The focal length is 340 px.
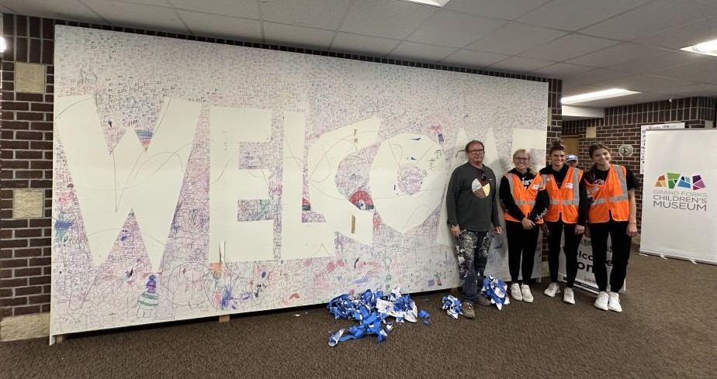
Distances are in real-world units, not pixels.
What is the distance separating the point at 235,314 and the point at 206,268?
467 millimetres

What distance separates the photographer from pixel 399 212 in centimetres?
318

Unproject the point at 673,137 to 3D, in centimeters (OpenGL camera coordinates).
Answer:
(431, 71, -466)

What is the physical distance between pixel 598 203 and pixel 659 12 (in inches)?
64.6

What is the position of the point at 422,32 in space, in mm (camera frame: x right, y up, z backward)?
(475, 1163, -2529)

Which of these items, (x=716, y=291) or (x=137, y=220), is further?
(x=716, y=291)

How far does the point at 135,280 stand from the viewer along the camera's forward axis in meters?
2.54

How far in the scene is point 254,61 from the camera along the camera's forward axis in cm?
271

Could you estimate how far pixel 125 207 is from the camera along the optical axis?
2500 millimetres

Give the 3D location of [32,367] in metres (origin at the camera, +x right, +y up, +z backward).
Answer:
(-2.04, -1.11, -2.13)

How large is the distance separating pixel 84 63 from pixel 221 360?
2249 mm

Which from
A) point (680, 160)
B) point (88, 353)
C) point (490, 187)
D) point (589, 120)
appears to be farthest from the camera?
point (589, 120)

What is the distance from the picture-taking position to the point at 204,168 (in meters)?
2.64

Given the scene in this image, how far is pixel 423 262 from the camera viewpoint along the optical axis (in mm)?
3283

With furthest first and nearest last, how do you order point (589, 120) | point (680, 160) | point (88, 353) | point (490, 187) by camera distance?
point (589, 120) → point (680, 160) → point (490, 187) → point (88, 353)

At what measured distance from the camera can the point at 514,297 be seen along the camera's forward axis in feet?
10.9

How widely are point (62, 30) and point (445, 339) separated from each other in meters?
3.47

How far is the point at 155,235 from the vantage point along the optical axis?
101 inches

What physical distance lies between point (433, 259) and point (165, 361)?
2.31 metres

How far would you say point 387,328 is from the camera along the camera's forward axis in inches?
105

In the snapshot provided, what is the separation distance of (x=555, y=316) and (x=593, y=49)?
7.47 feet

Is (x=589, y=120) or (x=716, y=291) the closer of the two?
(x=716, y=291)

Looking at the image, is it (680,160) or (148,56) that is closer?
(148,56)
